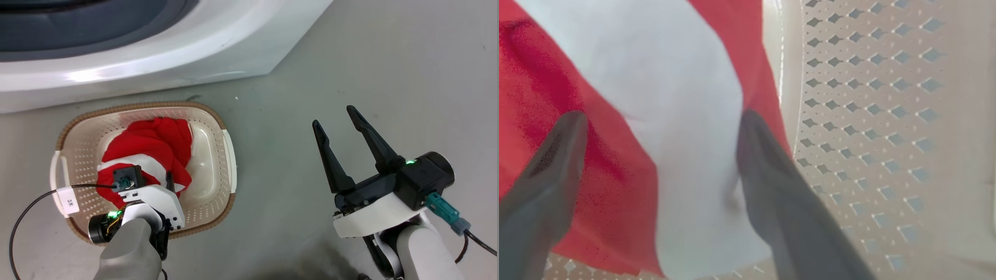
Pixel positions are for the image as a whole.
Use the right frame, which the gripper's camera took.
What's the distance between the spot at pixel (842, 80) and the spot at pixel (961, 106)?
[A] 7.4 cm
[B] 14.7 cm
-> [A]
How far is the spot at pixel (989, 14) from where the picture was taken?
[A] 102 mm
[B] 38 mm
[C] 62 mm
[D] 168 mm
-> [D]
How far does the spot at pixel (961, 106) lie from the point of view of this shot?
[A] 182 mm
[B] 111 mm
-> [A]
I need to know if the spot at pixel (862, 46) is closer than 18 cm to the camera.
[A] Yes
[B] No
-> [B]
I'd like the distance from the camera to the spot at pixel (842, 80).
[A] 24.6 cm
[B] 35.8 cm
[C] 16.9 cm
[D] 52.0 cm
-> [A]
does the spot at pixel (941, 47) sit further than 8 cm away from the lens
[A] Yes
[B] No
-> [A]
